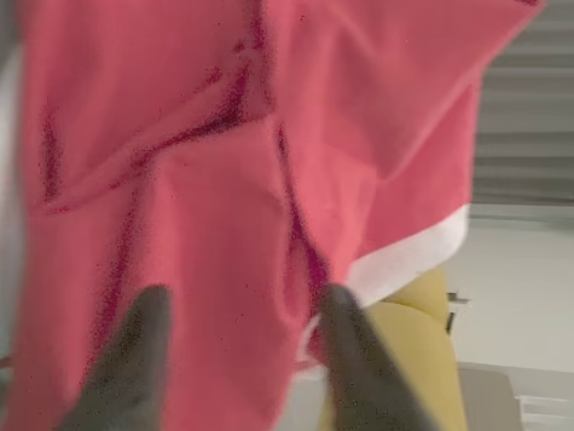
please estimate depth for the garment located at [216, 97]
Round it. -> 14 centimeters
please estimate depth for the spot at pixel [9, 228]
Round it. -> 12 centimeters
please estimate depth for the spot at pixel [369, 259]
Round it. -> 20 centimeters
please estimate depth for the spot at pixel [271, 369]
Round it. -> 16 centimeters
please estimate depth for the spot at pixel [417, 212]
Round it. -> 21 centimeters
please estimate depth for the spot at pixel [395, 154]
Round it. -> 16 centimeters
